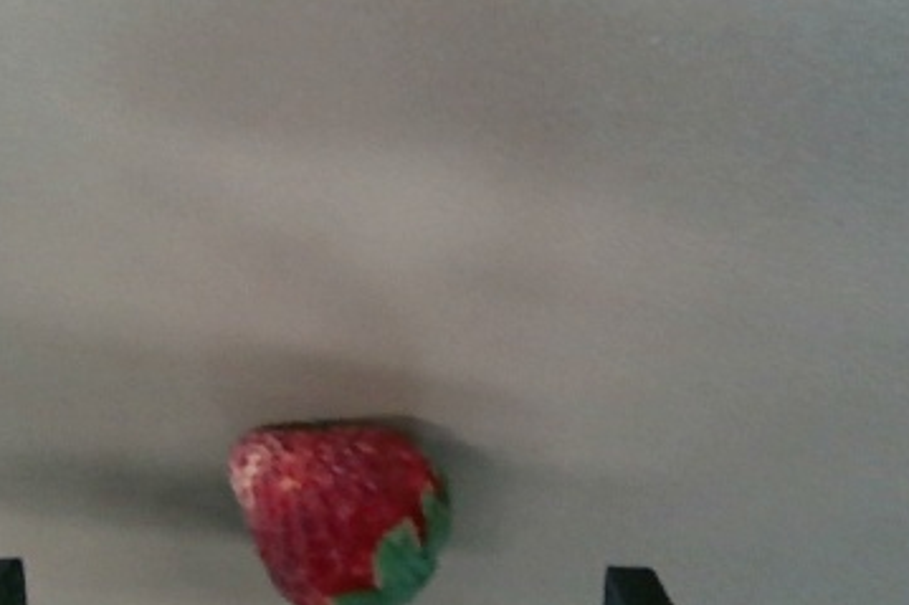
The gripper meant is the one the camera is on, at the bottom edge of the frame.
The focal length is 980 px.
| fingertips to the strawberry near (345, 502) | 2.4 cm |
